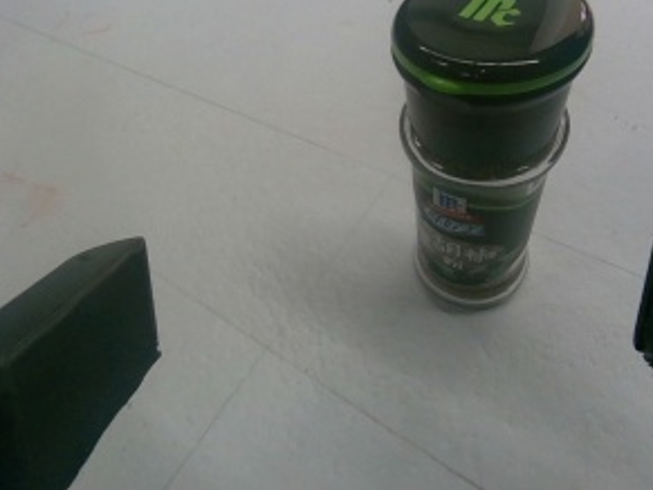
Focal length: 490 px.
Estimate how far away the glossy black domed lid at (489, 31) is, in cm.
9.4
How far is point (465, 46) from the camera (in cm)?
9.4
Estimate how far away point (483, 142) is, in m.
0.107
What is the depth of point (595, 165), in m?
0.206
